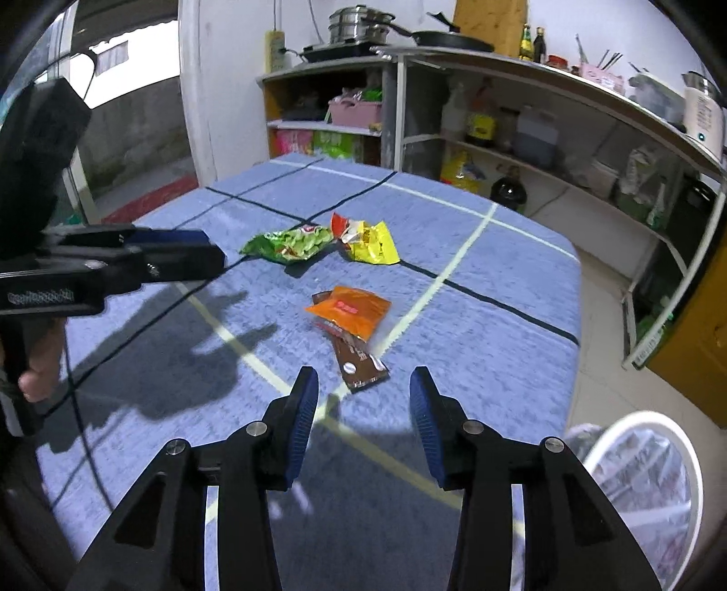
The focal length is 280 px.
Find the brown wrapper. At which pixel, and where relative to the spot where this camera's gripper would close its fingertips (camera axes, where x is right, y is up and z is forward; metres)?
(356,359), offset (-0.004, 0.004, 0.037)

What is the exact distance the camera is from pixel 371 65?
0.629 meters

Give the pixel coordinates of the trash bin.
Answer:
(645, 478)

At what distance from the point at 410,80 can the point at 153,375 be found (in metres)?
0.976

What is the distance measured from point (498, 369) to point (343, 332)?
10.7cm

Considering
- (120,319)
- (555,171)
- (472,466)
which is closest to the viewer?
(472,466)

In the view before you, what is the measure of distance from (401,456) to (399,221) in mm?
249

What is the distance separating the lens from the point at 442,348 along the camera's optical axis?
18.4 cm

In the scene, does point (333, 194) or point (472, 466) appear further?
point (333, 194)

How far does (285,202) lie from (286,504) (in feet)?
1.119

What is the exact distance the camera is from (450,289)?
227 mm

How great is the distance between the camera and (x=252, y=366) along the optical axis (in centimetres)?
17.2

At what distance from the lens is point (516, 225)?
311 mm

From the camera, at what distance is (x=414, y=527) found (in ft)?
0.340

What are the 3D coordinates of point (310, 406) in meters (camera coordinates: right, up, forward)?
(-0.020, -0.040, 0.104)

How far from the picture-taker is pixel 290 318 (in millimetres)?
203

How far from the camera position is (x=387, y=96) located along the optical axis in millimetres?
679

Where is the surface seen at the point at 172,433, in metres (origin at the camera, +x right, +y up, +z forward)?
(-0.117, -0.080, 0.131)

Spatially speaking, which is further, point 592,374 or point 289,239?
point 592,374
